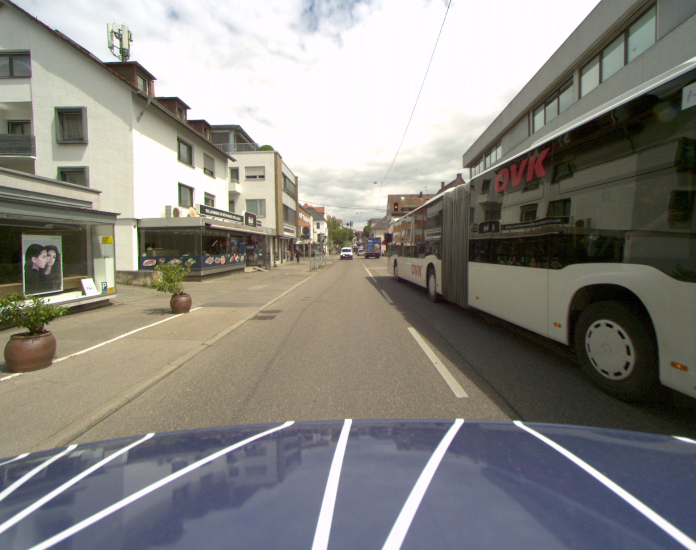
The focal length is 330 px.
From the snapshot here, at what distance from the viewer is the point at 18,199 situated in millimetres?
7012

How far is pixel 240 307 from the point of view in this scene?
9.89 meters

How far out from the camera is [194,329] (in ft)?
23.3

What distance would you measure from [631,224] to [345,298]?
26.9 feet

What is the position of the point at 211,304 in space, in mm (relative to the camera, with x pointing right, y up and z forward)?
(-4154, -871, 10160)

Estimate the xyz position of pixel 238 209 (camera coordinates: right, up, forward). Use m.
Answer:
(-10.47, 6.28, 31.35)

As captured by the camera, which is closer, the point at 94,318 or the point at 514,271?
the point at 514,271

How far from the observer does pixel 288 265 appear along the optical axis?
32187 mm

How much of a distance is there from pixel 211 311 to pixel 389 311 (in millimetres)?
4830

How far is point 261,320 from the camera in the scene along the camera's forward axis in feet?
26.9

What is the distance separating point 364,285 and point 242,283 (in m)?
6.04

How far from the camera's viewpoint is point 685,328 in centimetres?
286

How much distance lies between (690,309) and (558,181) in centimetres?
204

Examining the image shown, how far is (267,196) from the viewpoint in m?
31.2

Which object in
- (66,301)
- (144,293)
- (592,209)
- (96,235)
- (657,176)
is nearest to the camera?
(657,176)

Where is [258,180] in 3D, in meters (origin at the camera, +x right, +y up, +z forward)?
(-8.58, 9.03, 31.04)

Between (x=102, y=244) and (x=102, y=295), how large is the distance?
4.56 feet

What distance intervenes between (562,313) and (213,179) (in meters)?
24.3

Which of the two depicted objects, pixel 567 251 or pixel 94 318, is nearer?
pixel 567 251

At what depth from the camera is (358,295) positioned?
11.9 m

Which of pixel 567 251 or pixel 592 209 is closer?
pixel 567 251

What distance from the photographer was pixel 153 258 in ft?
51.2

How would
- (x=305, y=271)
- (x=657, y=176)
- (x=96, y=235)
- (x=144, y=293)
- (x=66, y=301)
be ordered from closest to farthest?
(x=657, y=176) → (x=66, y=301) → (x=96, y=235) → (x=144, y=293) → (x=305, y=271)
